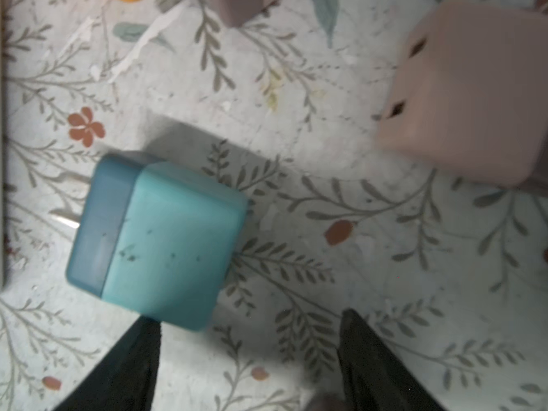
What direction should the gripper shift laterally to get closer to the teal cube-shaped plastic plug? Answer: left
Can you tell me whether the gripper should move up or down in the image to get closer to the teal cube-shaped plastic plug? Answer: up
